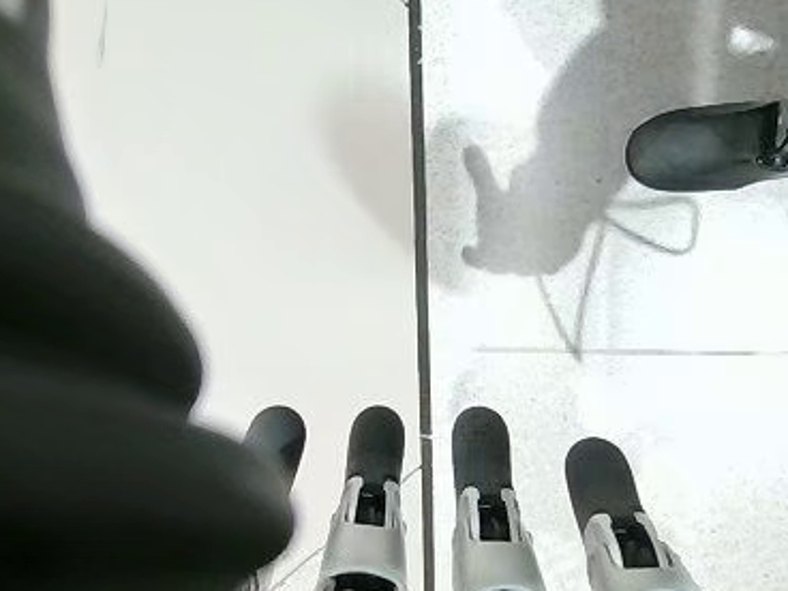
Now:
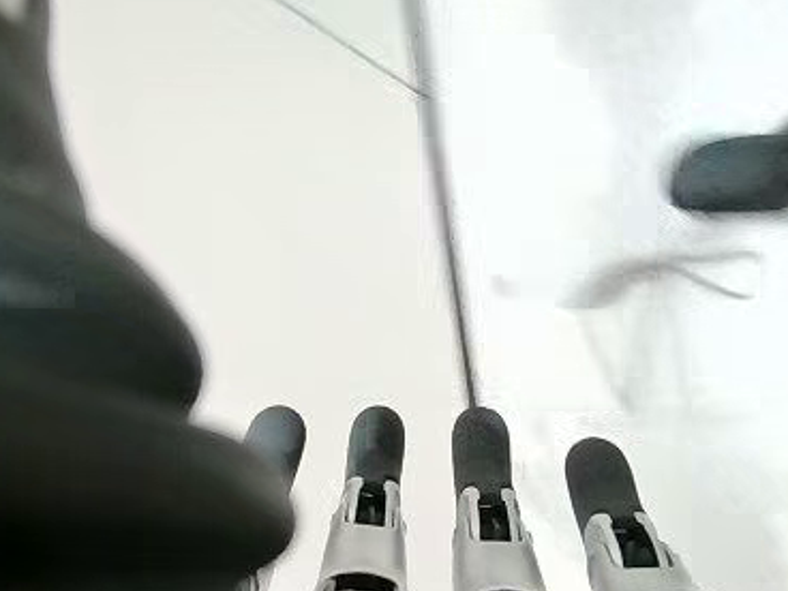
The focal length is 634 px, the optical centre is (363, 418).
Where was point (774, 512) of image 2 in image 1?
[685, 448]
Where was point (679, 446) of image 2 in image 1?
[610, 385]
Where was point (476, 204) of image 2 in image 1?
[444, 141]
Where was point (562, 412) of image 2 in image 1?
[507, 348]
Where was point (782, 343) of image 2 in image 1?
[708, 295]
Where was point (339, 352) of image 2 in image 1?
[308, 262]
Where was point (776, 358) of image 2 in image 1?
[701, 308]
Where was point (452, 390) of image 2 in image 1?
[409, 317]
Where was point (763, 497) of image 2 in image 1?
[677, 434]
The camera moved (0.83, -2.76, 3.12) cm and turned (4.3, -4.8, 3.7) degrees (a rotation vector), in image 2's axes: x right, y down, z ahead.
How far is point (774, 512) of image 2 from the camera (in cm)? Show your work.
In image 1: (685, 448)
Lens distortion: small
Corrected for the turn = (685, 448) rotated by (-4.3, 4.8, -3.7) degrees = (760, 475)
Shift in y = 475 - 512 = -37 px
Pixels from centre = 475 - 418 = 57 px
Depth = (focal length · move down - pixels from centre · move ahead) / shift = (634 · (-2.76) - 57 · 3.12) / (-37) = (-1749.84 - 177.84) / (-37) = -1927.68 / (-37) = 52.1 cm
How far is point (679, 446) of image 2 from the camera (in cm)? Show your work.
In image 1: (610, 385)
Lens distortion: small
Corrected for the turn = (610, 385) rotated by (-4.3, 4.8, -3.7) degrees = (672, 414)
Shift in y = 414 - 446 = -32 px
Pixels from centre = 414 - 418 = -4 px
Depth = (focal length · move down - pixels from centre · move ahead) / shift = (634 · (-2.76) - (-4) · 3.12) / (-32) = (-1749.84 - (-12.48)) / (-32) = -1737.36 / (-32) = 54.3 cm
